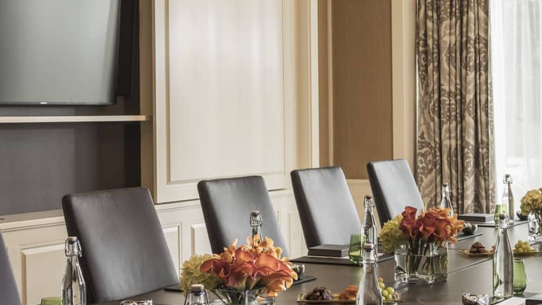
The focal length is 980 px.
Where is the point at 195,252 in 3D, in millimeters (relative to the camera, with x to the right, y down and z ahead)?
(-426, 560, 5524)

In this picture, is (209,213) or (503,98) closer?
(209,213)

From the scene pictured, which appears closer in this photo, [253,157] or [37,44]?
[37,44]

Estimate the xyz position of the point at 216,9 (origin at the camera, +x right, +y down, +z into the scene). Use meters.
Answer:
(-0.32, -0.83, 5.73)

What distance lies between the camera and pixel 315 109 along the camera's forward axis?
645 cm

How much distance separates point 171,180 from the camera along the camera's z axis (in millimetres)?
5379

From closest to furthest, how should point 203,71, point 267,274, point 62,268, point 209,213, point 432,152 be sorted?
point 267,274 < point 209,213 < point 62,268 < point 203,71 < point 432,152

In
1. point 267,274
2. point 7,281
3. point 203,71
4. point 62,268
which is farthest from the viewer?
point 203,71

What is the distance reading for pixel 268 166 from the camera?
614 cm

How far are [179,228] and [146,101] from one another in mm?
717

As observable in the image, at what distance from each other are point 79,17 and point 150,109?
0.66 metres

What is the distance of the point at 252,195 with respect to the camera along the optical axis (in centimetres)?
394

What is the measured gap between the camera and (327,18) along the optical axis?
691 centimetres

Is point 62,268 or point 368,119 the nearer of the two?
point 62,268

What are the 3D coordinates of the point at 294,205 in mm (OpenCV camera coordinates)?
(153, 345, 6387)

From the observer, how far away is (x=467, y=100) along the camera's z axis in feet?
21.3

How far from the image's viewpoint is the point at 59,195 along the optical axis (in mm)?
5077

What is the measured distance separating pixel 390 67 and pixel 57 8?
2.64 m

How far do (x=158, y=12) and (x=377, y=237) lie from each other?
2419mm

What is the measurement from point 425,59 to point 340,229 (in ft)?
8.50

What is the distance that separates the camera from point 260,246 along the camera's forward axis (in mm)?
2168

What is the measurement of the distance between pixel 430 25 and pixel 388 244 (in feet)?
12.7

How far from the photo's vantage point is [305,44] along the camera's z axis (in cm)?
641
